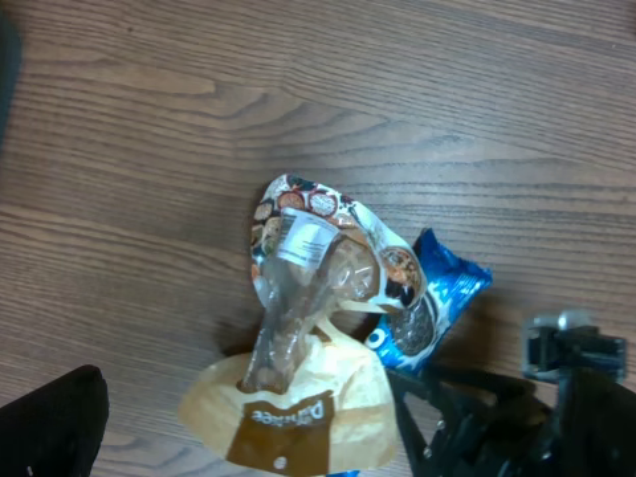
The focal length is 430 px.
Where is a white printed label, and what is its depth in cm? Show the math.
Location: (306, 237)
Opposite edges: (294, 263), (313, 215)
Apparent size = sqrt((313 - 294)**2 + (263 - 215)**2) = 52 px
Physical size ~ 3.5 cm
Distance = focal length * physical size / apparent size = 430 * 3.5 / 52 = 28.9 cm
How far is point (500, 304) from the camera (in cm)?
33.6
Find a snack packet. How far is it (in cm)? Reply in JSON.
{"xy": [286, 408], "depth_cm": 28.7}
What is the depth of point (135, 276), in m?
0.331
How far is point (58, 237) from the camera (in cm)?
32.8
